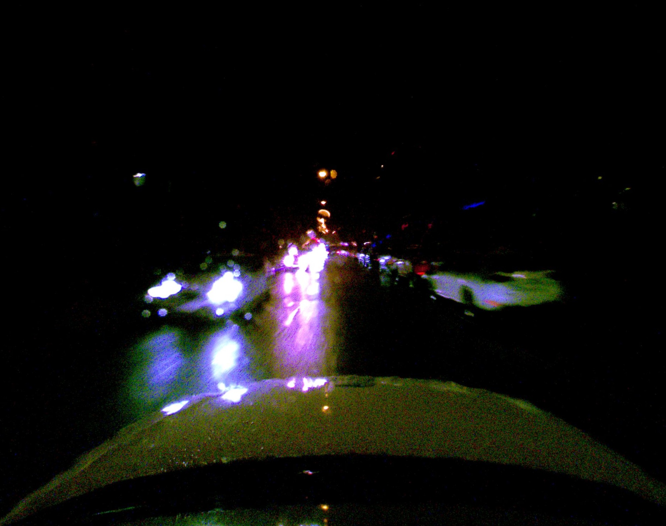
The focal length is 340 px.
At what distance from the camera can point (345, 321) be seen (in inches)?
286

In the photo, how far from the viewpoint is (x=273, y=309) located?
8685 millimetres

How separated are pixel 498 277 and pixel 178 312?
21.9 feet

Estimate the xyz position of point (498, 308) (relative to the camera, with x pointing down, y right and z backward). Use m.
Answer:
(0.86, 3.18, -6.53)

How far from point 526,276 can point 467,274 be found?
1231mm

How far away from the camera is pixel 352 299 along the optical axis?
10.3 metres

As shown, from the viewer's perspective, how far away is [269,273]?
35.3 ft

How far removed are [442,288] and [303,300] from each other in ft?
12.9

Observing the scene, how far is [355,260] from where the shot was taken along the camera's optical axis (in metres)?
39.6

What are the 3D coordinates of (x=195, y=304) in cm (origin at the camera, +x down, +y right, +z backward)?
(90, -302, -767)

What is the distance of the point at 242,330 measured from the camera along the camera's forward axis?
657 centimetres

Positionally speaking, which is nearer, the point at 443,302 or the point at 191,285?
the point at 191,285

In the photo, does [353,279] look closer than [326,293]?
No

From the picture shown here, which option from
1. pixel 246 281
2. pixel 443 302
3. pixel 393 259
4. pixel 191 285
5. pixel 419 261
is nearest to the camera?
pixel 191 285

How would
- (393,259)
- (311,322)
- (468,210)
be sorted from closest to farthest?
(311,322)
(393,259)
(468,210)

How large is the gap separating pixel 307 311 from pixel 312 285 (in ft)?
18.6

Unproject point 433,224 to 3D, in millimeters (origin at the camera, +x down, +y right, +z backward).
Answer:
(-4607, 12316, -41515)

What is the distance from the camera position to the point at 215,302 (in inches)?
305

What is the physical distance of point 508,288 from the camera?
5916 millimetres

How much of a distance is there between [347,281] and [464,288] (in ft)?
27.9

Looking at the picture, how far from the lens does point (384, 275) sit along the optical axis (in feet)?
61.3

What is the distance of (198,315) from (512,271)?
6574 millimetres

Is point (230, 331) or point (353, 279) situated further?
point (353, 279)
